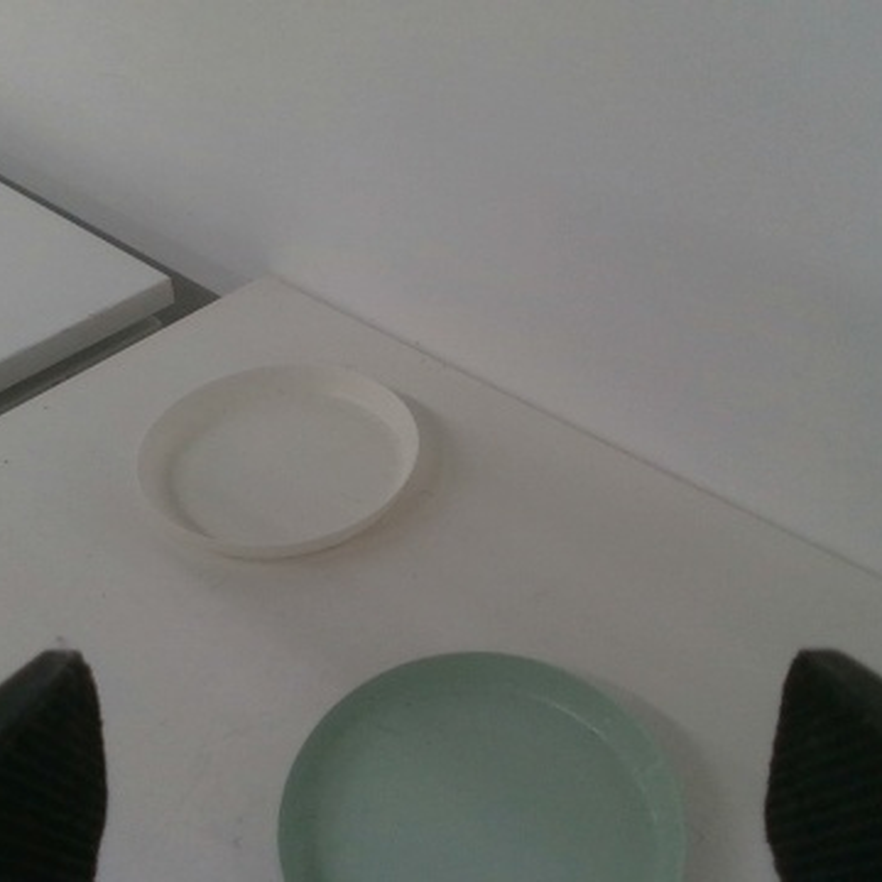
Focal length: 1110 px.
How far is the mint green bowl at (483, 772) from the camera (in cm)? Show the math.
Physical size: about 18.2 cm
Edges: (292, 766), (670, 766)
Apparent size = 670 - 292 = 378 px
Distance = focal length * physical size / apparent size = 1110 * 18.2 / 378 = 53.4 cm
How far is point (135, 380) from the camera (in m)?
0.800
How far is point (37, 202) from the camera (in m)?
1.103
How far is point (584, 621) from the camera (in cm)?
61.9
